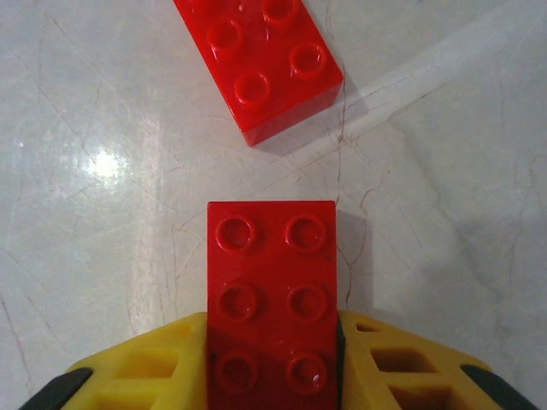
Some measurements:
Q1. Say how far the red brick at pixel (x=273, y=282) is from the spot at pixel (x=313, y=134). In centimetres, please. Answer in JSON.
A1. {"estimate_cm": 5.1}

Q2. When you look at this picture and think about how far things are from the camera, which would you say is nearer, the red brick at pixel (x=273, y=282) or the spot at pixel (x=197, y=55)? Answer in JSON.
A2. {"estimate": "red brick at pixel (x=273, y=282)"}

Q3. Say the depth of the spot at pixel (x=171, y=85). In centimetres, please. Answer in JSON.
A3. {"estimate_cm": 11.1}

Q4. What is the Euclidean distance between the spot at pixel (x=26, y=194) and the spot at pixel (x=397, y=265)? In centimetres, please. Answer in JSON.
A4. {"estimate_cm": 12.4}

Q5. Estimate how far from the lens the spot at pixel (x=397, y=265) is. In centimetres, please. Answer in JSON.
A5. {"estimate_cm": 10.5}

